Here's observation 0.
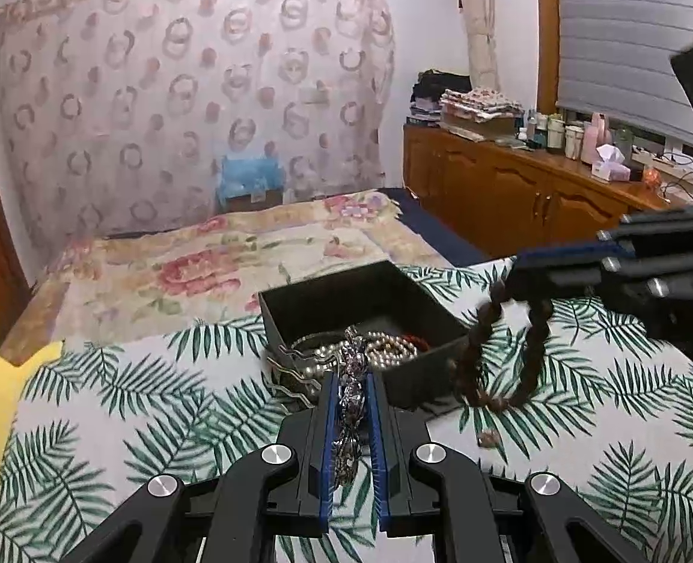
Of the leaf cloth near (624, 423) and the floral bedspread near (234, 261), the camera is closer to the leaf cloth.
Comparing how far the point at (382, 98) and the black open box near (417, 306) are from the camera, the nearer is the black open box near (417, 306).
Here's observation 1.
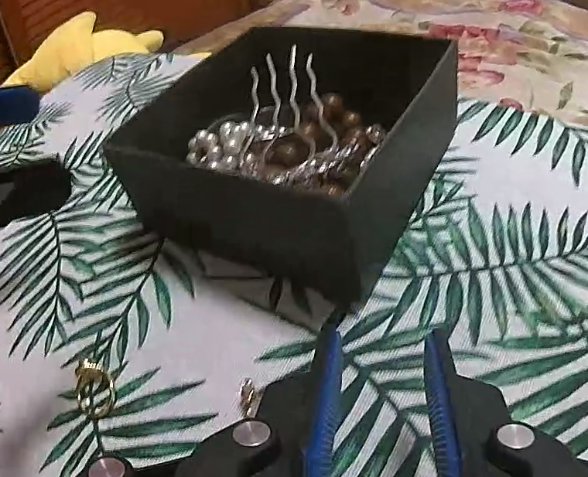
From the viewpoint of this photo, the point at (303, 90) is 0.9 ft away.
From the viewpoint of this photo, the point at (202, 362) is 0.6 ft away.
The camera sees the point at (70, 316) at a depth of 0.7 ft.
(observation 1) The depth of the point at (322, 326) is 0.6 ft.
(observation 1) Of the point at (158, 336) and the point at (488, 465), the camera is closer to the point at (488, 465).
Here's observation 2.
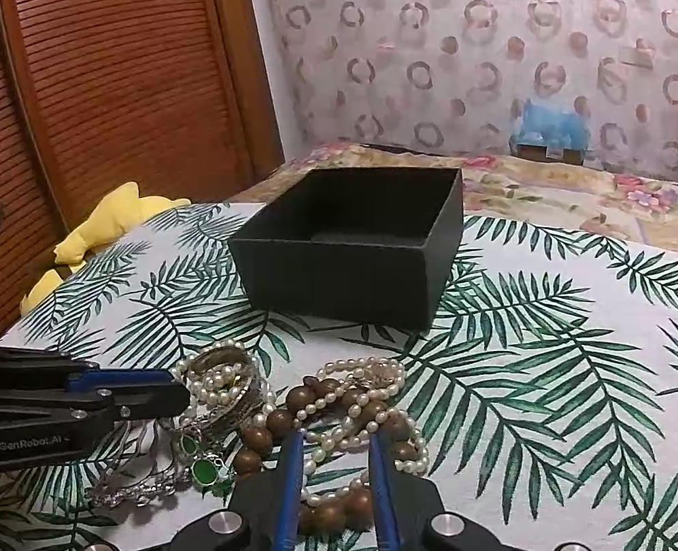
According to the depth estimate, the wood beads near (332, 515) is 0.5 ft from the camera.
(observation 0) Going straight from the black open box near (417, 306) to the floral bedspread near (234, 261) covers 3.0 ft.
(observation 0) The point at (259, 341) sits 1.1 ft from the camera.
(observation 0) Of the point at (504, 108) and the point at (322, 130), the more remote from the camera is the point at (322, 130).
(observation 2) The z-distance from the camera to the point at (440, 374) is 0.7 ft.
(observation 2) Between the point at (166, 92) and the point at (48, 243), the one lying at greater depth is the point at (166, 92).
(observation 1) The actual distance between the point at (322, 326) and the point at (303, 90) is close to 0.5 ft.
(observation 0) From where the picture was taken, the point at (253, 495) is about 0.2 ft away.
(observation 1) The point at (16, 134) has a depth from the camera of 1.3 ft.
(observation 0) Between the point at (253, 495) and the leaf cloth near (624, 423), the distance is 1.0 ft.
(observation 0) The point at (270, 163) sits 6.5 ft from the camera.
